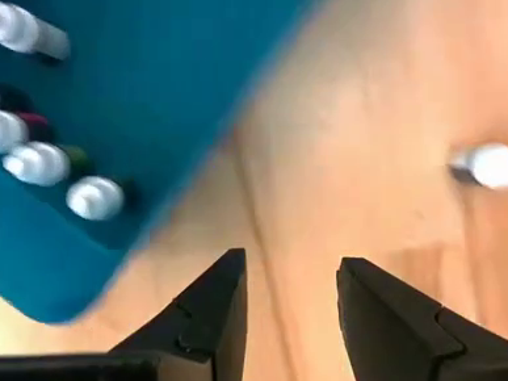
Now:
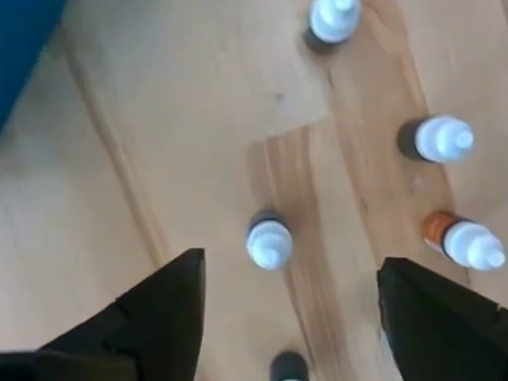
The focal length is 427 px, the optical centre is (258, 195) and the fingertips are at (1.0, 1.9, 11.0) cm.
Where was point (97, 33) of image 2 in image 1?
[268, 146]
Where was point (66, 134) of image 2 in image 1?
[224, 227]
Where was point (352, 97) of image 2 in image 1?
[486, 225]
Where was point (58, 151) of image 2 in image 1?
[215, 241]
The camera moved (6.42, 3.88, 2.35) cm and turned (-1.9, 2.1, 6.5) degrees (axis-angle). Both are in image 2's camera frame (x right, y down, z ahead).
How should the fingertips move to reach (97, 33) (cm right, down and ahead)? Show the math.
In image 1: (268, 146)
Lens distortion: small
With the camera's turn undone = (268, 146) rotated by (1.9, -2.1, -6.5) degrees = (246, 132)
Parallax in x = 246 - 97 = 149 px
Pixels from centre = 246 - 258 = -12 px
Depth = (focal length * move right - pixels from centre * move ahead) / parallax = (427 * 6.42 - (-12) * 2.35) / 149 = (2741.34 - (-28.2)) / 149 = 2769.54 / 149 = 18.6 cm
Right of the camera = (x - centre x) * depth / focal length = (97 - 258) * 18.6 / 427 = -7.0 cm
Down from the camera = (y - centre y) * depth / focal length = (33 - 195) * 18.6 / 427 = -7.1 cm
Offset = (right, down, depth) - fingertips = (-7.0, -7.1, 18.6) - (1.0, 1.9, 11.0) = (-8.0, -9.0, 7.6) cm
Is that point where the fingertips would close? no
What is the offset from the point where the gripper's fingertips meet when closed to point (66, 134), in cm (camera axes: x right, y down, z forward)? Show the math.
In image 1: (224, 227)
Lens distortion: small
With the camera's turn undone = (224, 227) rotated by (1.9, -2.1, -6.5) degrees = (211, 217)
Parallax in x = 211 - 66 = 145 px
Pixels from centre = 211 - 258 = -47 px
Depth = (focal length * move right - pixels from centre * move ahead) / parallax = (427 * 6.42 - (-47) * 2.35) / 145 = (2741.34 - (-110.45)) / 145 = 2851.79 / 145 = 19.7 cm
Right of the camera = (x - centre x) * depth / focal length = (66 - 258) * 19.7 / 427 = -8.9 cm
Down from the camera = (y - centre y) * depth / focal length = (134 - 195) * 19.7 / 427 = -2.8 cm
Offset = (right, down, depth) - fingertips = (-8.9, -2.8, 19.7) - (1.0, 1.9, 11.0) = (-9.9, -4.7, 8.7) cm
Is that point where the fingertips would close? no
